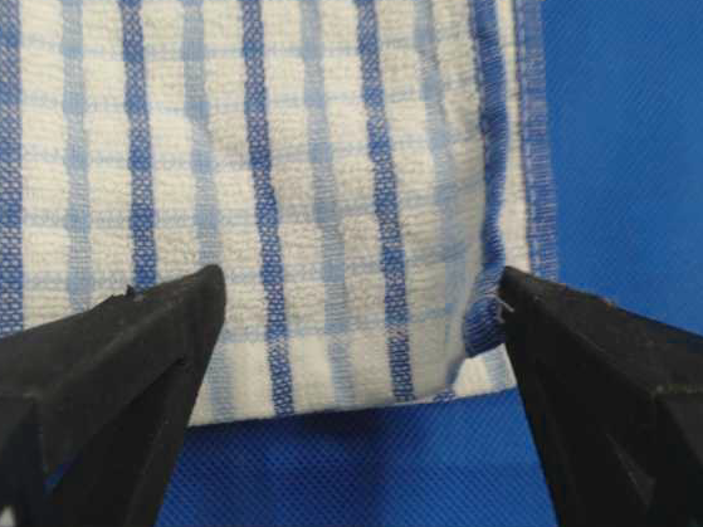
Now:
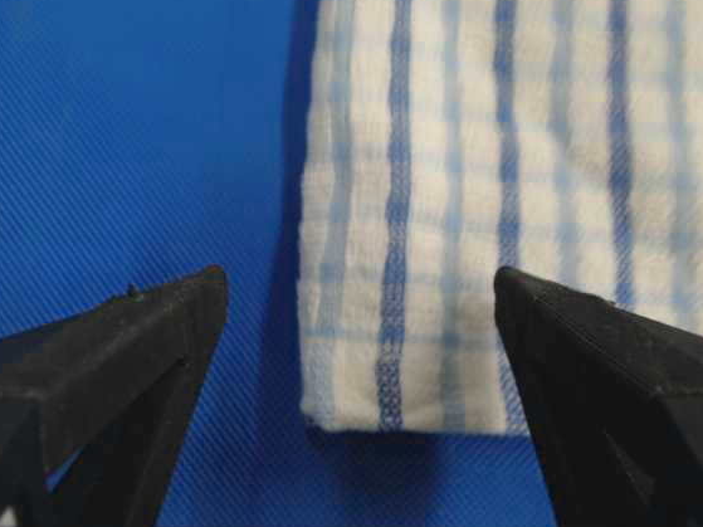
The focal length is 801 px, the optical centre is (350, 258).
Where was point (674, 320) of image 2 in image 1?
[327, 295]
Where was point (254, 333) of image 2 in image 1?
out of view
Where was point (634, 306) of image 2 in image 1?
[284, 285]
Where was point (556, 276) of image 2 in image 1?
[194, 261]
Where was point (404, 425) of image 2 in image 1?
hidden
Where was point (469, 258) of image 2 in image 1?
[100, 255]
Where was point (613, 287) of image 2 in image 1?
[259, 267]
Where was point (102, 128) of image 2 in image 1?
out of view
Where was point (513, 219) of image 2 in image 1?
[147, 209]
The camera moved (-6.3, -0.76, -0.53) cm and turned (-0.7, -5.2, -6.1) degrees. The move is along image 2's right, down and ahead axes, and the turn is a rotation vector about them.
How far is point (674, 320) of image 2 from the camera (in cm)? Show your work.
Match in image 1: (327, 295)
Lens distortion: small
With the camera's turn undone = (327, 295) rotated by (0.7, 5.2, 6.1) degrees = (396, 286)
Disparity in x = 396 - 674 = -278 px
Pixels from centre = 396 - 350 = 46 px
Depth = (focal length · move right - pixels from centre · move ahead) / disparity = (801 · (-6.3) - 46 · (-0.53)) / (-278) = (-5046.3 - (-24.38)) / (-278) = -5021.92 / (-278) = 18.1 cm
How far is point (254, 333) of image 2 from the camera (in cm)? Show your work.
Match in image 1: out of view, so can't triangulate
Depth ≈ 17.8 cm
